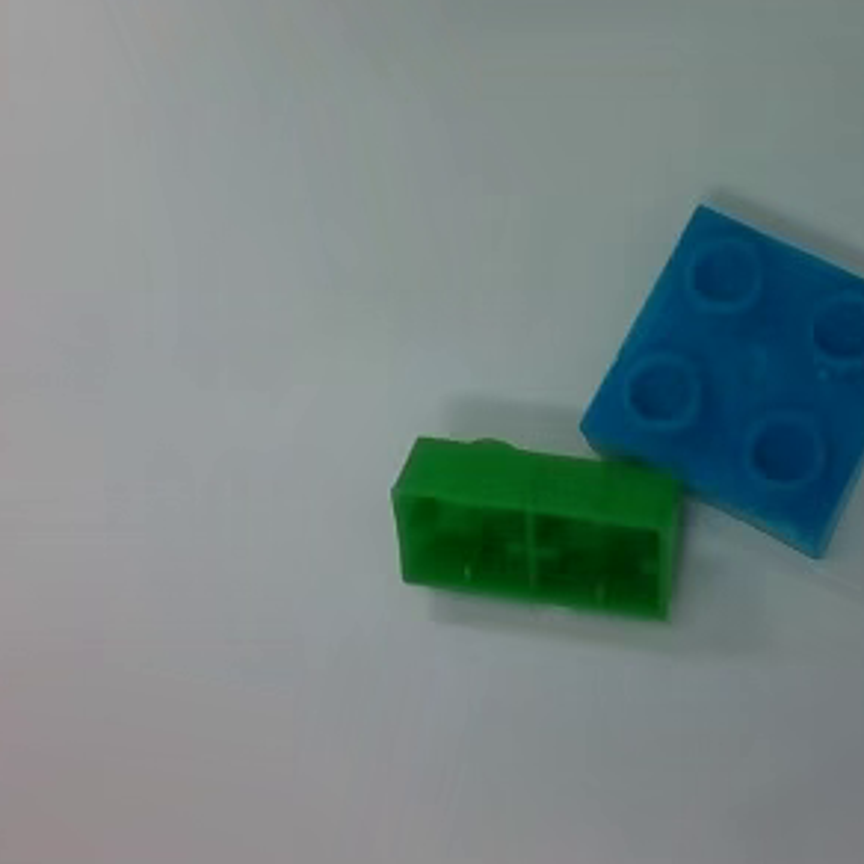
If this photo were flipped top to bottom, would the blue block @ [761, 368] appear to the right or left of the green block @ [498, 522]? right
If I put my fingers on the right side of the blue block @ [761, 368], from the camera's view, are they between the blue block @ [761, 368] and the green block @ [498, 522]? no
